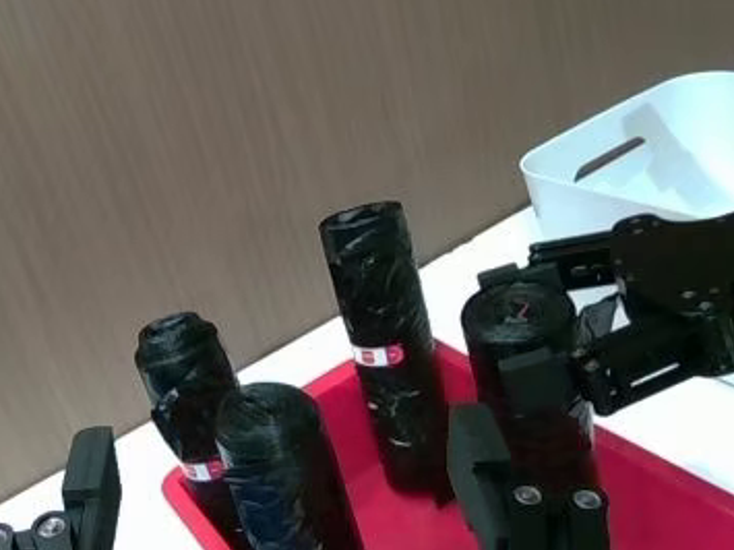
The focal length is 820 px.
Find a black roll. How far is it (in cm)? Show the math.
Position in the image: (367, 238)
Opposite edges: (357, 206), (429, 491)
Span in the image = √((429 − 357)² + (491 − 206)²) = 294 px
Actual span ≈ 16.3 cm
Distance = focal length × actual span / span in the image = 820 × 16.3 / 294 = 45.5 cm
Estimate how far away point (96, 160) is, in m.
0.556
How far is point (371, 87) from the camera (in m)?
0.644
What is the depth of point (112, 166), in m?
0.563
